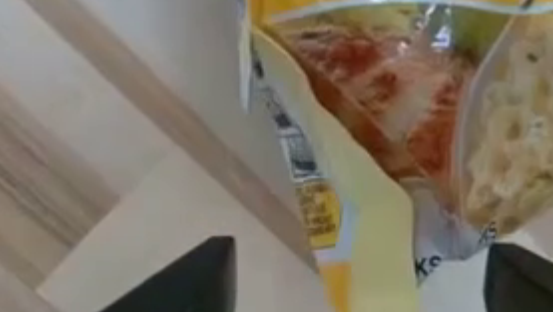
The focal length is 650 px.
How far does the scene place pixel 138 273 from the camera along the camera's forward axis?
0.144m

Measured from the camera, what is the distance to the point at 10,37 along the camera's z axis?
0.136 meters

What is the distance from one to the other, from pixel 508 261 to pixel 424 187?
0.017 metres

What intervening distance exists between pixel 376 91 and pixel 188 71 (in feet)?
0.187

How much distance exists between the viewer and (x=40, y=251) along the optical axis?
0.140 m

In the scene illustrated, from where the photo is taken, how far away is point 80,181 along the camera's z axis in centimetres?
14.1

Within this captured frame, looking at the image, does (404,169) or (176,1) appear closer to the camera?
(404,169)

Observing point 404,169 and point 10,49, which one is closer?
point 404,169

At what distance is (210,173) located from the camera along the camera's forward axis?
14.6 cm

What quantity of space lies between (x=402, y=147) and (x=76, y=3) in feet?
0.258

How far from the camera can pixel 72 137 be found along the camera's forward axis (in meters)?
0.140

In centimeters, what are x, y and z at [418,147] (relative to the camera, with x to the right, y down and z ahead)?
(2.2, -0.1, 10.0)

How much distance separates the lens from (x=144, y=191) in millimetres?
143

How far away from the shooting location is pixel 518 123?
4.20 inches

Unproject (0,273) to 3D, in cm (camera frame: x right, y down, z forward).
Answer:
(-5.8, 2.5, 13.9)

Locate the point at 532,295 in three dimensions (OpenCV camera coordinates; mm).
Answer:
(35, 19, 86)

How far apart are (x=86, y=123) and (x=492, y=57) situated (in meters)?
0.084

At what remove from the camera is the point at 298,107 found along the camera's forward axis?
10.0cm
